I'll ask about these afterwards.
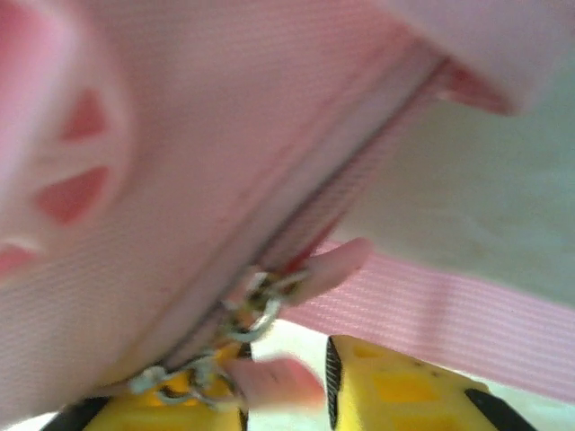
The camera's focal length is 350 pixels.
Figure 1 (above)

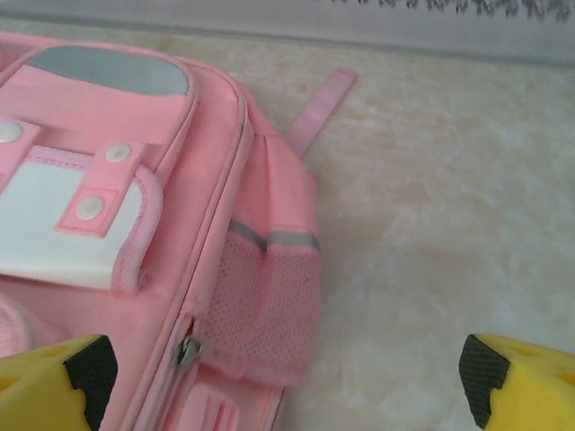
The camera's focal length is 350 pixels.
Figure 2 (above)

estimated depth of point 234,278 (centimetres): 20
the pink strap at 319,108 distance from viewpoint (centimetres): 39
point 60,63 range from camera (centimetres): 23
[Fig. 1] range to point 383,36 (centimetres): 7
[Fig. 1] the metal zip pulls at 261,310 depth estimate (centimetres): 8
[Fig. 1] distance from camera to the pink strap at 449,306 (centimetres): 10
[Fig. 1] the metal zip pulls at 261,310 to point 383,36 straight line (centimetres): 6
